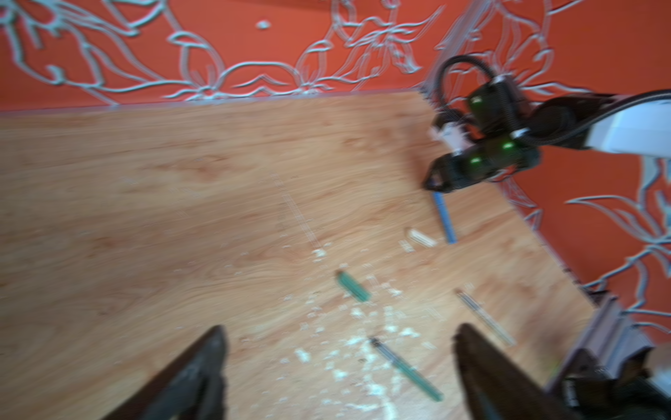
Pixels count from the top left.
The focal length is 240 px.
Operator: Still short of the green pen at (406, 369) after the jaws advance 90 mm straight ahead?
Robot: Yes
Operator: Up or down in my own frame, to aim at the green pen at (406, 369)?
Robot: Down
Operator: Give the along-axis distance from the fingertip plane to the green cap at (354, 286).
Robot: Approximately 220 mm
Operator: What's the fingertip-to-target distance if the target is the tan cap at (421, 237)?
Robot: Approximately 412 mm
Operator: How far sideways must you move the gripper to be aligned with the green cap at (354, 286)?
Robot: Right: 25 mm
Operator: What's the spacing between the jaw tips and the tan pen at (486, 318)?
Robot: Approximately 449 mm
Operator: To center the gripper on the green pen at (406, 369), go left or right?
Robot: Right
